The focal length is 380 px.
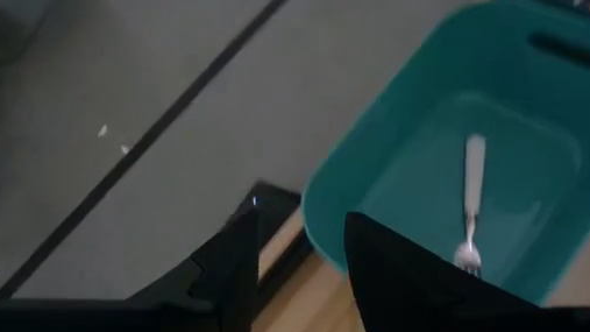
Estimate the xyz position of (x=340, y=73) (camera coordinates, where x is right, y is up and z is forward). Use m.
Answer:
(0.178, 0.366, 1.514)

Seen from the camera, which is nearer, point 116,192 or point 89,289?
point 89,289

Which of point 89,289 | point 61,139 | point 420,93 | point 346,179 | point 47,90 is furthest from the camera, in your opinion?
point 47,90

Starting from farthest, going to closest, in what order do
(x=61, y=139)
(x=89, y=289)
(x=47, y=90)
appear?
(x=47, y=90) > (x=61, y=139) > (x=89, y=289)

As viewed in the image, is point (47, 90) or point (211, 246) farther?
point (47, 90)

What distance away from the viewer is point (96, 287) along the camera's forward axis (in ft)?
4.417

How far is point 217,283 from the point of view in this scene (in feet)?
0.206

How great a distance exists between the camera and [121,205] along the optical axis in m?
1.466

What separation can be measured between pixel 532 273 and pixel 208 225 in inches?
45.89

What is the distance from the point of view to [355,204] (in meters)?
0.393

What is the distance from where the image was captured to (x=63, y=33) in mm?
1989

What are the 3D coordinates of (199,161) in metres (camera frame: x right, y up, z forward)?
(-0.380, 0.019, 1.480)

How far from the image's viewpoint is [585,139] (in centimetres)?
37.1

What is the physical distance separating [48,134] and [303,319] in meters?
1.800

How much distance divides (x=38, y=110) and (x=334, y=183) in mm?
1969

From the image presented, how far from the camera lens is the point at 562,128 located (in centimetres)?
38.6

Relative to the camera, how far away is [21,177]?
1.627 metres

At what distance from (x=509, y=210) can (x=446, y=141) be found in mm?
91

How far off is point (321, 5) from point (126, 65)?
971mm

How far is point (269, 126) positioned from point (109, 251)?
77.6 cm

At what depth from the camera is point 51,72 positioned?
1879mm

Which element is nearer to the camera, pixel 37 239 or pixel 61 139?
pixel 37 239

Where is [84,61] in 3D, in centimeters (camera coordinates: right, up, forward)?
(-107.8, 53.6, 186.1)
